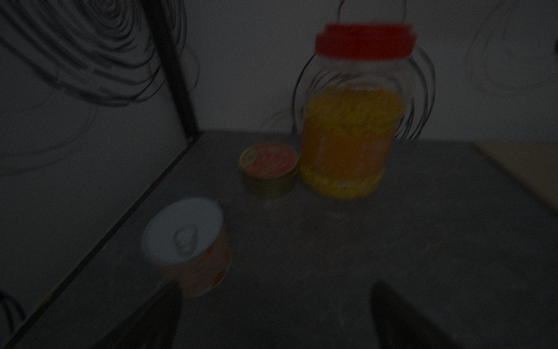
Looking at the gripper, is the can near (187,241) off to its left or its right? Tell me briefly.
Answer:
Confirmed: left.
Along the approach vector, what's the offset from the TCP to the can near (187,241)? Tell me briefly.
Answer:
7.6 centimeters or so.
